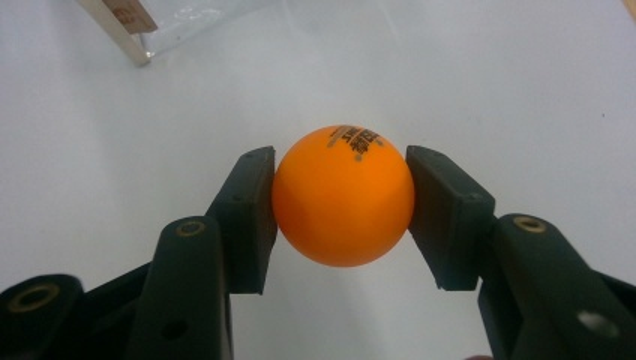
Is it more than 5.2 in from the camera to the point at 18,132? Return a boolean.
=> True
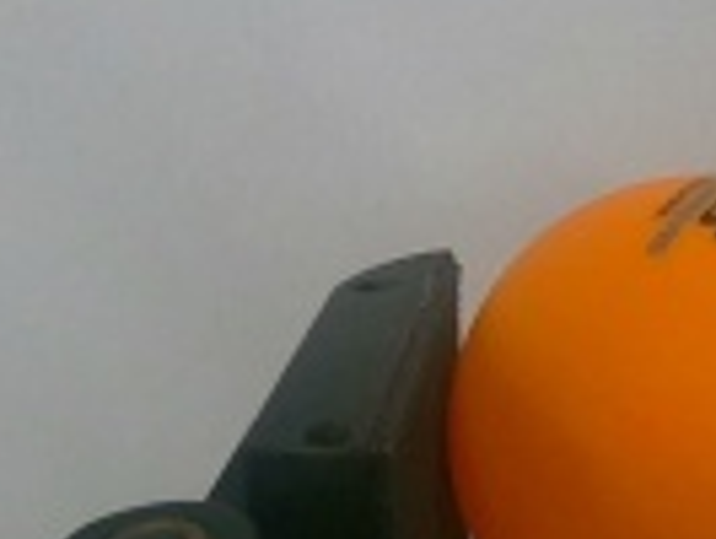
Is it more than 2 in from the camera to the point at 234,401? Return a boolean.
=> True
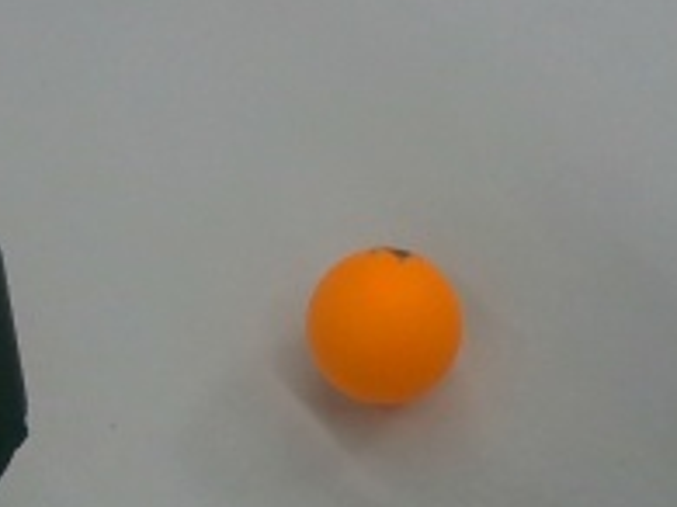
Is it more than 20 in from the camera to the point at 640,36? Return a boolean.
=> False
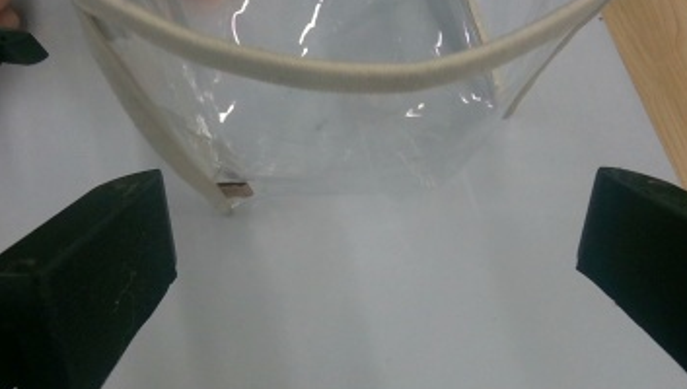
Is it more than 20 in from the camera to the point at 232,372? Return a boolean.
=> False
